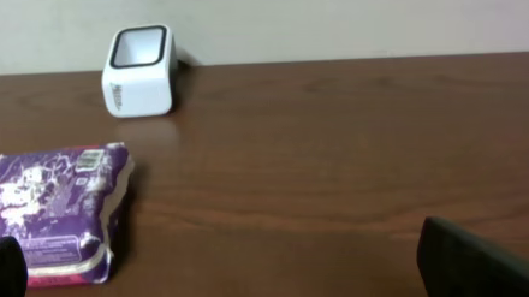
Q: Would turning the camera right reduce the error in centring the white barcode scanner?
A: No
Q: If you ran np.flipud on the photo, which side would the purple pack appear on, left or right?
A: Left
Q: Two claims: the white barcode scanner is to the left of the purple pack, or the white barcode scanner is to the right of the purple pack, from the camera's view. Which direction appears in the true claim: left or right?
A: Right
Q: Would a stick that only spans the distance from the camera to the purple pack be long enough to touch the white barcode scanner from the camera?
A: No
